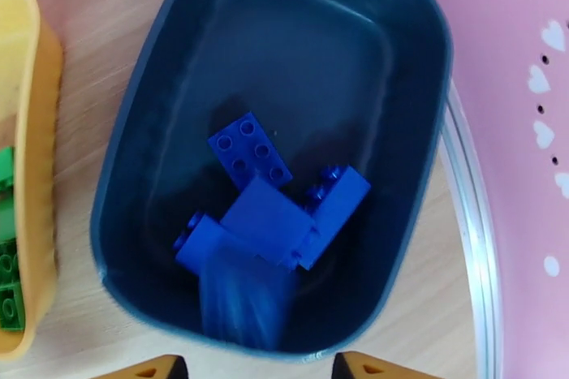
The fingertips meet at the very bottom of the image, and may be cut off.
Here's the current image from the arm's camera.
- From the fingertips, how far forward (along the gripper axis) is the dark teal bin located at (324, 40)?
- 0.190 meters
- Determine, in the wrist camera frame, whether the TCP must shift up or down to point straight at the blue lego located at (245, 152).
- up
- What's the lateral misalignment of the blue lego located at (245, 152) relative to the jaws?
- left 0.008 meters
